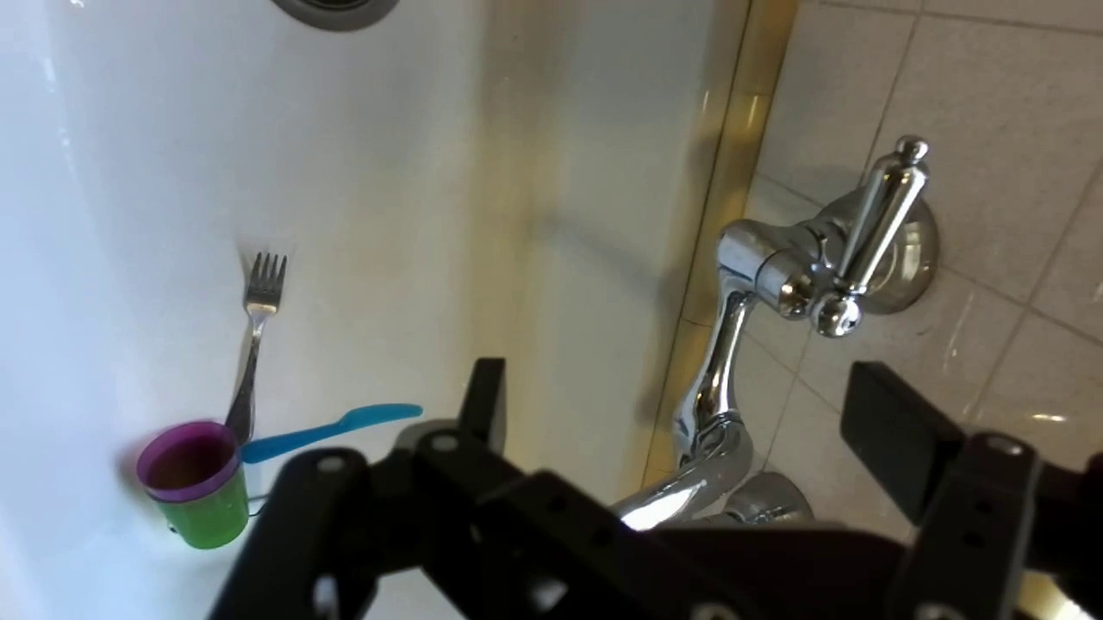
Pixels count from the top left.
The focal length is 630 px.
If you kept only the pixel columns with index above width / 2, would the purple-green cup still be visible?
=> no
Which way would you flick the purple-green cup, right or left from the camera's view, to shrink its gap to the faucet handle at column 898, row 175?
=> right
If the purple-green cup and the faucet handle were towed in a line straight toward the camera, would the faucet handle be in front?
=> yes
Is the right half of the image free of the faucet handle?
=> no
